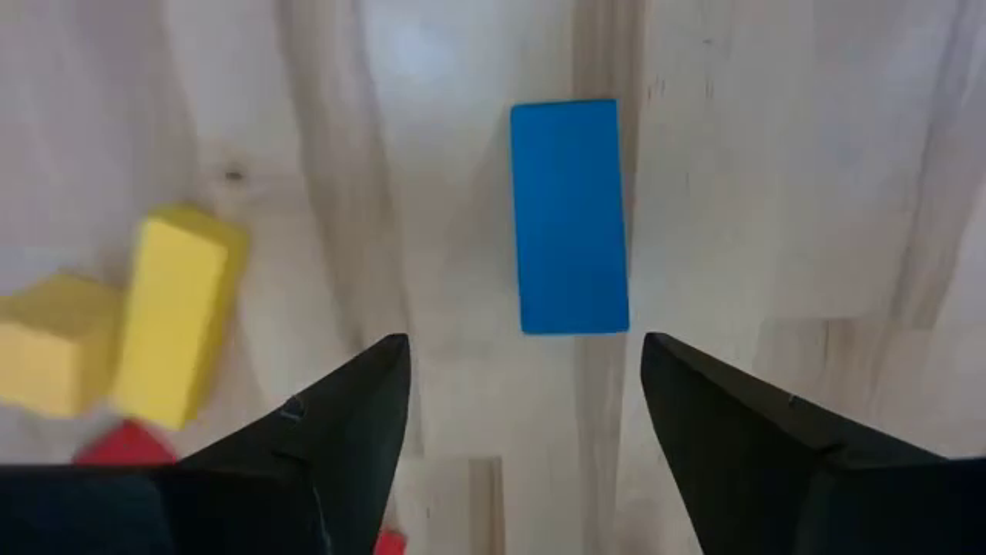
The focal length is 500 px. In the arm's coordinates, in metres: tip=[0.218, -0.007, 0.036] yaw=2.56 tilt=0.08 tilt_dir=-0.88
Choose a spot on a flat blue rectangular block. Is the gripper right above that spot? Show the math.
Flat blue rectangular block: pixel (569, 216)
Spot straight below the gripper: (539, 323)
Offset right in the image ~ 0.007 m
Offset up in the image ~ 0.025 m
Image right, in the arm's axes = (cos(yaw), sin(yaw)) = (cos(2.56), sin(2.56)) = (-0.836, 0.549)
Image up, in the arm's axes = (-sin(yaw), cos(yaw)) = (-0.549, -0.836)
Move = offset right * image right + offset up * image up = 0.007 * (-0.836, 0.549) + 0.025 * (-0.549, -0.836) = (-0.020, -0.017) m
Goal = tip + move = (0.218, -0.007) + (-0.020, -0.017) = (0.198, -0.024) m
Length of the move = sqrt((-0.020)**2 + (-0.017)**2) = 0.026 m
Lined up (within 0.02 m)? 0.026 >= 0.02, so no
